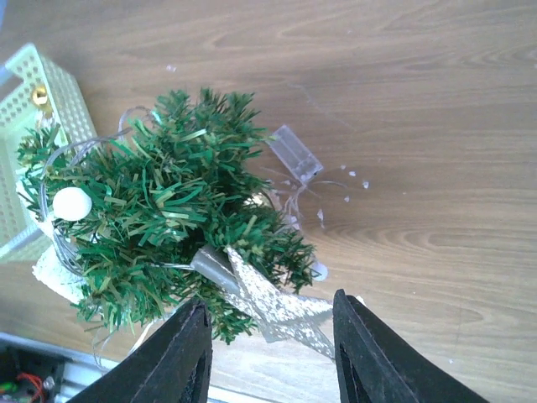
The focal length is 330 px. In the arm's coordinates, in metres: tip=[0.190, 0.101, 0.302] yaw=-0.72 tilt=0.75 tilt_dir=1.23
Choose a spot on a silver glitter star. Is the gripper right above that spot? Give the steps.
Silver glitter star: pixel (280, 311)
Spot straight below the gripper: (321, 299)
Offset right in the image: about -0.027 m
Offset up in the image: about -0.007 m
Image right, in the arm's axes = (cos(yaw), sin(yaw)) = (cos(-0.72), sin(-0.72)) = (0.752, -0.659)
Image up, in the arm's axes = (-sin(yaw), cos(yaw)) = (0.659, 0.752)
Move = offset right * image right + offset up * image up = -0.027 * (0.752, -0.659) + (-0.007) * (0.659, 0.752) = (-0.025, 0.013) m
Target = tip + move = (0.190, 0.101) + (-0.025, 0.013) = (0.165, 0.114) m
Length of the move = sqrt((-0.025)^2 + 0.013^2) = 0.028 m
Lined up (within 0.02 m)? 0.028 >= 0.02, so no
